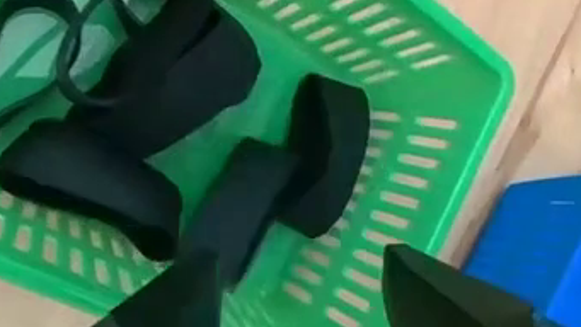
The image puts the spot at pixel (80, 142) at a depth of 5.8 inches.
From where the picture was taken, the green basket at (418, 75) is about 7.3 inches away.
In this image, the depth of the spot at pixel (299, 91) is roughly 7.7 inches.
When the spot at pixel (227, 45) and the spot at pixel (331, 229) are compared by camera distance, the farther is the spot at pixel (331, 229).
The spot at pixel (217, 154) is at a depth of 7.5 inches.
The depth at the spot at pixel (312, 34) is 7.4 inches.
